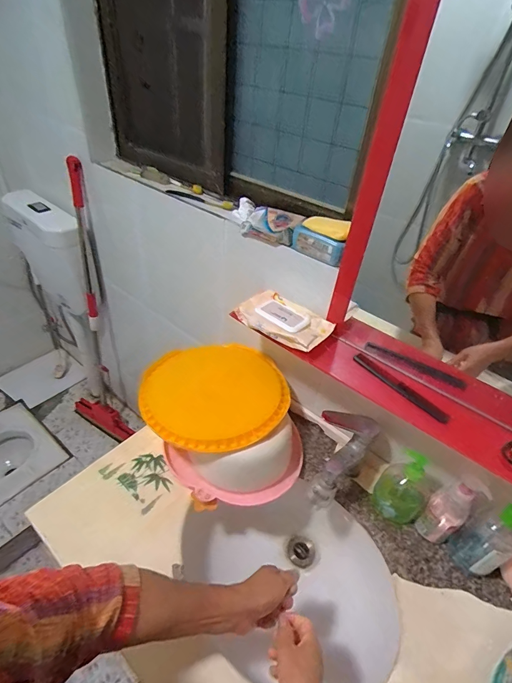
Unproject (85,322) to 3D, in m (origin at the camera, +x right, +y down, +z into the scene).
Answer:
(-0.651, -0.073, 1.362)

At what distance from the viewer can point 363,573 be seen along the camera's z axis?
2.305 feet

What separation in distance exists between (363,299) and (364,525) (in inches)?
72.66

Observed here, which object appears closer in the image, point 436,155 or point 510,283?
point 510,283

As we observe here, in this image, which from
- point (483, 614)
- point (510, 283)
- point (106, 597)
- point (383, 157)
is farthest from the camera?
point (510, 283)

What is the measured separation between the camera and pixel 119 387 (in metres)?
1.72

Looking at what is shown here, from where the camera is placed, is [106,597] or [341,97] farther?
[341,97]

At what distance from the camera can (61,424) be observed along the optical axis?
1651 mm

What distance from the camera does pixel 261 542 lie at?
2.541 feet

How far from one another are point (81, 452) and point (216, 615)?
1.29 meters

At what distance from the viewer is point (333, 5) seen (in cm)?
52.6

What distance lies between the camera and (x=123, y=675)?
109.4cm

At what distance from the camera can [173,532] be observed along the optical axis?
2.057 feet

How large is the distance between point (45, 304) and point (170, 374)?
130.1 centimetres

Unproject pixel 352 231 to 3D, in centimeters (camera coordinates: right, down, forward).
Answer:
(15.1, -17.1, 55.6)

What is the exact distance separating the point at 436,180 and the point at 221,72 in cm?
152.3

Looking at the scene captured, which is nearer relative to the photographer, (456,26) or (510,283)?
(510,283)

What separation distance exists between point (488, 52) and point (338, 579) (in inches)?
81.17

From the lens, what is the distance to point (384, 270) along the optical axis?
2.21 meters

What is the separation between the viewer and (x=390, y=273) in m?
2.21

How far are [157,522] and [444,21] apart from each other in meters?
2.04

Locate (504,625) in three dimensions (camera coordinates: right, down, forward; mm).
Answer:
(390, 446, 559)

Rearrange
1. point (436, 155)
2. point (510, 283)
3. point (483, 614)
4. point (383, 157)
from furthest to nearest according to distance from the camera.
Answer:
point (436, 155)
point (510, 283)
point (483, 614)
point (383, 157)
